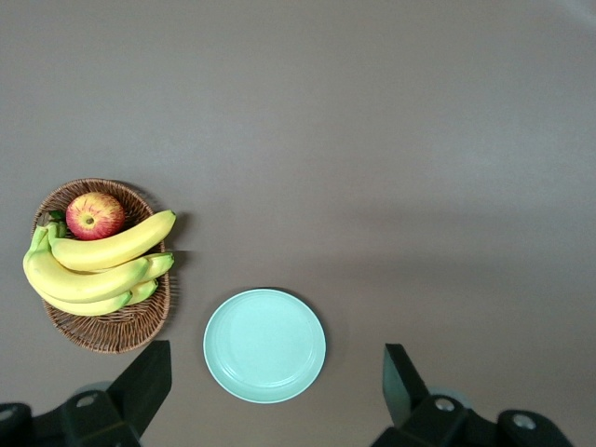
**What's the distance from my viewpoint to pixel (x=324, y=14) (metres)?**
0.536 m

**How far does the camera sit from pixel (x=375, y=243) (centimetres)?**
58.6 cm

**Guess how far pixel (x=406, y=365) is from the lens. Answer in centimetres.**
12.9 cm

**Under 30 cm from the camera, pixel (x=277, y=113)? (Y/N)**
N

